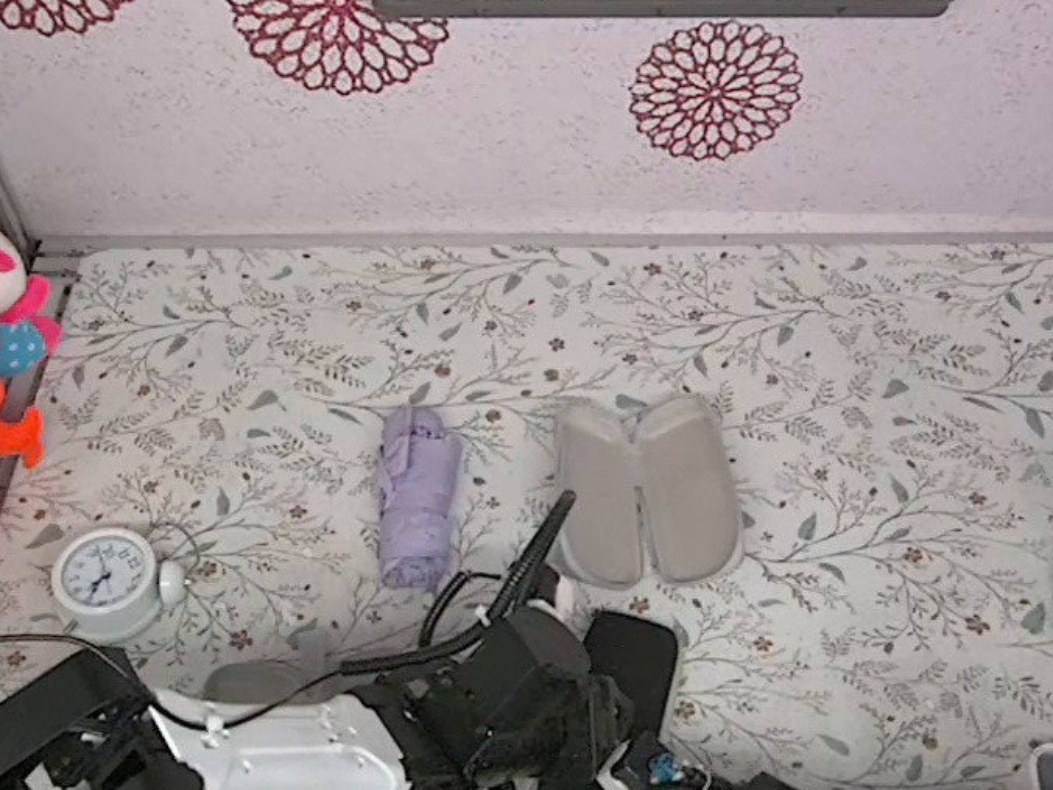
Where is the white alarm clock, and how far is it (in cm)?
(108, 581), 94.6 cm
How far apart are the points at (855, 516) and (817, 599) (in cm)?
9.5
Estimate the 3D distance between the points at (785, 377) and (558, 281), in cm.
25.6
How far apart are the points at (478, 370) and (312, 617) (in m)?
0.295
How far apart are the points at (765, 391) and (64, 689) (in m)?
0.771
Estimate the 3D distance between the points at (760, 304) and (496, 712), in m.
0.632
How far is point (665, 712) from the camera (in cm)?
88.9
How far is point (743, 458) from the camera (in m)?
1.069
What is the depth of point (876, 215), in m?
1.280
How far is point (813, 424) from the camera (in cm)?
109.7
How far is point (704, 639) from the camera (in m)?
0.957
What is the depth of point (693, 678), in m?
0.933
